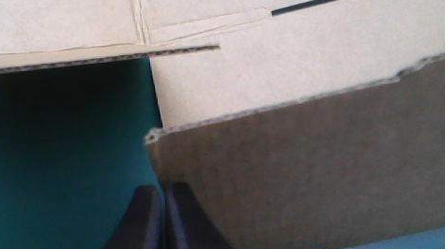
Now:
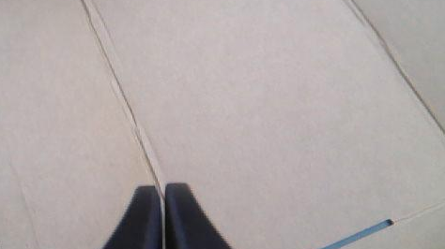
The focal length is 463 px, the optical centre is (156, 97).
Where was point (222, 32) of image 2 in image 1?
out of view
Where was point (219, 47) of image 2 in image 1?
out of view
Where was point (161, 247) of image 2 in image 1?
on the gripper
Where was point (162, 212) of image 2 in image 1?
on the gripper
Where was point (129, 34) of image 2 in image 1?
out of view
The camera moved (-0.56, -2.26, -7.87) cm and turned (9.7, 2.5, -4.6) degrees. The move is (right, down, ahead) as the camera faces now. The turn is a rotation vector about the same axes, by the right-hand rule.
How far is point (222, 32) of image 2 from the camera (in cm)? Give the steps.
In image 1: out of view, so can't triangulate
Depth by eye ≈ 32.4 cm
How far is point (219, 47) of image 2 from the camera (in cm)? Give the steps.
In image 1: out of view, so can't triangulate
Depth by eye ≈ 32.0 cm
